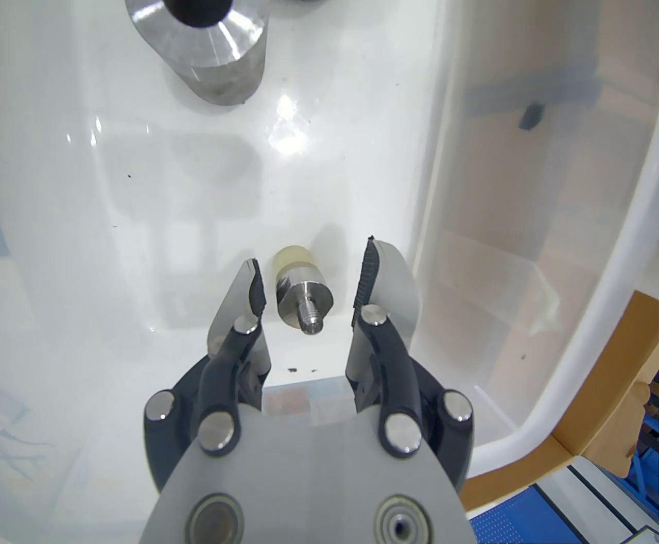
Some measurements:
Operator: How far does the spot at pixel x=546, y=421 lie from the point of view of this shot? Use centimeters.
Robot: It's 9.1 centimeters away.
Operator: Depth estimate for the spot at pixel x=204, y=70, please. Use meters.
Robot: Approximately 0.069 meters.
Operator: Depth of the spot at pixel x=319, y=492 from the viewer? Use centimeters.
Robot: Close to 4.7 centimeters.
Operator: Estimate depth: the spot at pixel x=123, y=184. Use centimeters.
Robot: It's roughly 11.2 centimeters from the lens.
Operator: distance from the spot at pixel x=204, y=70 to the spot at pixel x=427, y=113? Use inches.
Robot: Roughly 4.4 inches in a straight line.
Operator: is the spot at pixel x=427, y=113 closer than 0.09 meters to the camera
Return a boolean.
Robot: False
